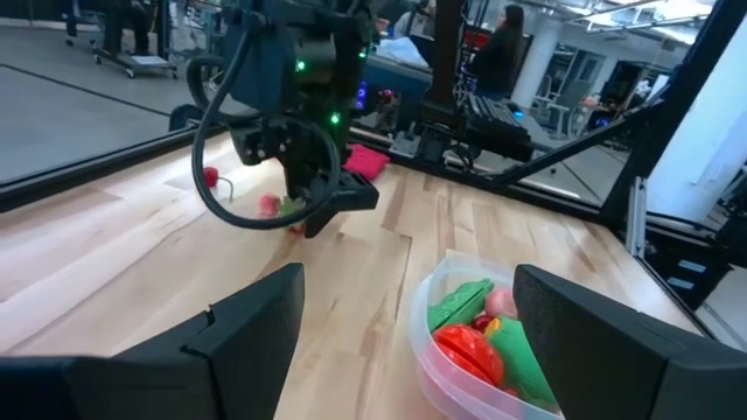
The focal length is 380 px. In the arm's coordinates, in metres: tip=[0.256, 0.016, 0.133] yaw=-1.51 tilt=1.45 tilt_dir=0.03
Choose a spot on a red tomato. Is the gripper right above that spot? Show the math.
Red tomato: pixel (470, 351)
Going straight down, the gripper lands: below the picture
Gap right in the picture ≈ 0.087 m
Gap up in the picture ≈ 0.103 m
Picture right, in the arm's axes = (cos(yaw), sin(yaw)) = (cos(-1.51), sin(-1.51)) = (0.061, -0.998)
Picture up, in the arm's axes = (-sin(yaw), cos(yaw)) = (0.998, 0.061)
Move = gap right × picture right + gap up × picture up = 0.087 × (0.061, -0.998) + 0.103 × (0.998, 0.061) = (0.108, -0.081) m
Goal = tip + move = (0.256, 0.016) + (0.108, -0.081) = (0.364, -0.065) m
Length of the move = √(0.108² + (-0.081)²) = 0.135 m
Lined up (within 0.02 m)? 0.135 ≥ 0.02, so no
